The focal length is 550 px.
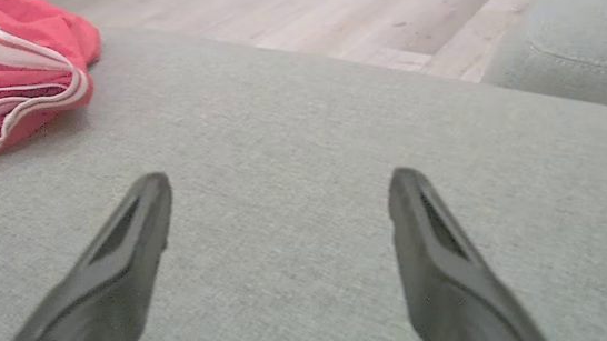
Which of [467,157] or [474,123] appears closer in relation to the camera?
[467,157]

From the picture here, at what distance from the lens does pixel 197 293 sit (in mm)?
224

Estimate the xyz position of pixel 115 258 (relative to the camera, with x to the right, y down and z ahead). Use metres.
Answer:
(-0.030, 0.014, 0.087)

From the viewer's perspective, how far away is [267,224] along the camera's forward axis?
254 mm

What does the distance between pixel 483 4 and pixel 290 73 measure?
1229 millimetres

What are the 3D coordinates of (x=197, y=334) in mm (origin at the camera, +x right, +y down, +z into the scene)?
(-40, 62, 208)

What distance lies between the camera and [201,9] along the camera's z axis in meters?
1.627

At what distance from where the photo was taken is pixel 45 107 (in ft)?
1.086

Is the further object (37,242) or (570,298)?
(37,242)

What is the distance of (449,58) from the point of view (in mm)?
1227

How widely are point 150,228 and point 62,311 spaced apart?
2.3 centimetres

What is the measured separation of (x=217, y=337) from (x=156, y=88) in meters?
0.235

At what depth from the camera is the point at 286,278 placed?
22.6 cm

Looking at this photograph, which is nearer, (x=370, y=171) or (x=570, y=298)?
(x=570, y=298)

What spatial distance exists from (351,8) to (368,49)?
29.1 cm

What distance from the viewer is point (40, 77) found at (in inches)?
13.24

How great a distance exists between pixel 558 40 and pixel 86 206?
1.418 feet

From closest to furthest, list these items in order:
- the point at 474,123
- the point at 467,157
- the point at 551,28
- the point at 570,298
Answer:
the point at 570,298, the point at 467,157, the point at 474,123, the point at 551,28

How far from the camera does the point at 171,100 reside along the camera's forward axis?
14.64 inches

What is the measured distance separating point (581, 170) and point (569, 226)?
48 mm

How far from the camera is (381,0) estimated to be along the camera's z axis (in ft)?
5.131

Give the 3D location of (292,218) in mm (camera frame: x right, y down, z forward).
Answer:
(-5, 22, 255)

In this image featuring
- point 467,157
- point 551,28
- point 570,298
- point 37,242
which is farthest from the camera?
point 551,28
